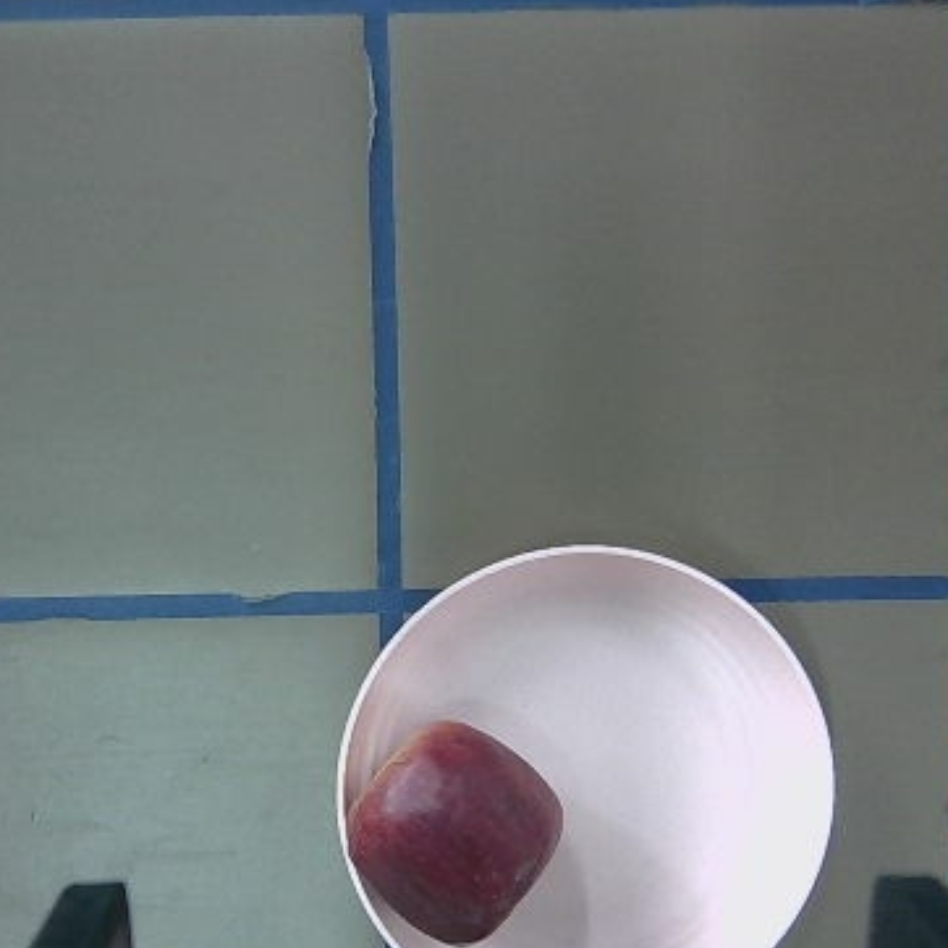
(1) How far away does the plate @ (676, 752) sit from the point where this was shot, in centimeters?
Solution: 50.6cm
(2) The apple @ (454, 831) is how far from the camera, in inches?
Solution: 17.0in
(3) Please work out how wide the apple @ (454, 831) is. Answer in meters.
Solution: 0.070m
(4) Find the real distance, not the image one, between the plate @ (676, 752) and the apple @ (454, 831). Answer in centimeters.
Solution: 12.1cm
